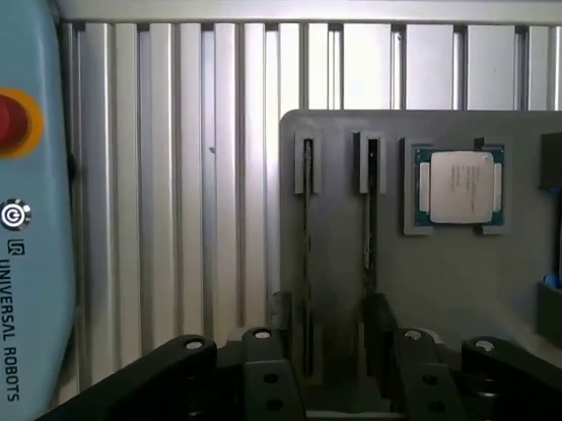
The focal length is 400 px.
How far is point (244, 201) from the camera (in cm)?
25.3
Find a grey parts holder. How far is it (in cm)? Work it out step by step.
Pixel: (460, 283)
Edges: (281, 246), (554, 247)
Span in the image = sqrt((554 - 281)**2 + (247 - 246)**2) = 273 px
Real span ~ 17.2 cm
Depth = focal length * real span / span in the image = 400 * 17.2 / 273 = 25.2 cm
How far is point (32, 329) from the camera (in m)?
0.217
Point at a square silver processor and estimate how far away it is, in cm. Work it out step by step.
Pixel: (460, 182)
Edges: (419, 187), (500, 187)
Span in the image = 500 - 419 = 81 px
Real span ~ 4.9 cm
Depth = focal length * real span / span in the image = 400 * 4.9 / 81 = 24.2 cm
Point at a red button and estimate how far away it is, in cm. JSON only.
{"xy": [0, 117], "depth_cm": 19.2}
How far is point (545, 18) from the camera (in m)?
0.252
